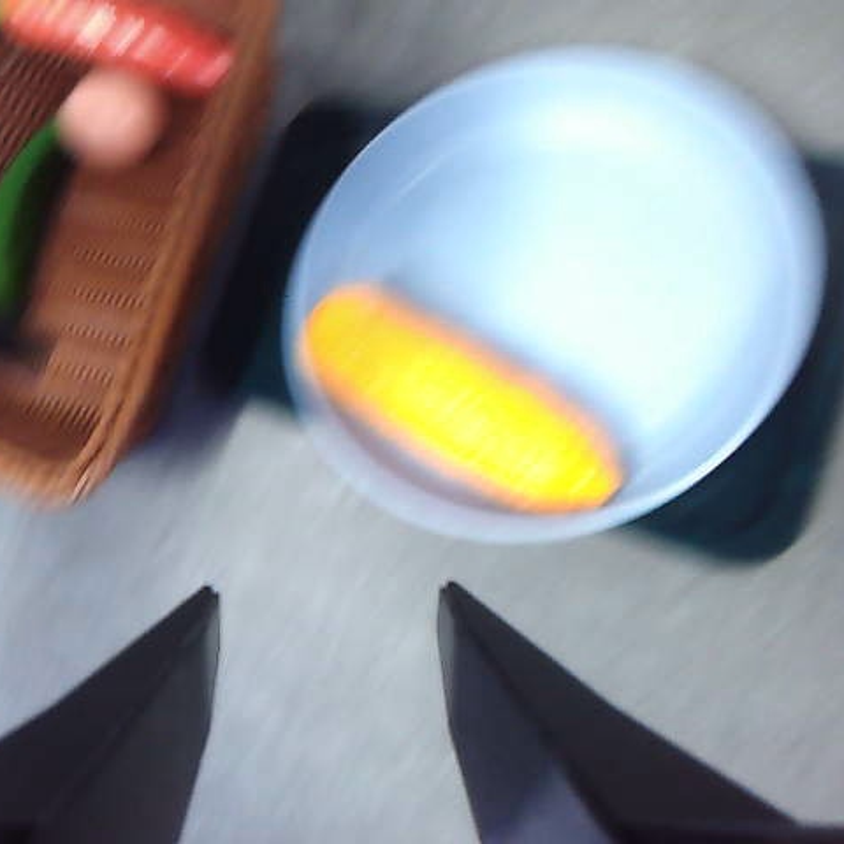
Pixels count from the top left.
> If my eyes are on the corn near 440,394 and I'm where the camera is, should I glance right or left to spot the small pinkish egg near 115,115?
left
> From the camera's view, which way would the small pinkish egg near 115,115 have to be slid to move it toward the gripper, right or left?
right
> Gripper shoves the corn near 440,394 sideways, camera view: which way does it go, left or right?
right
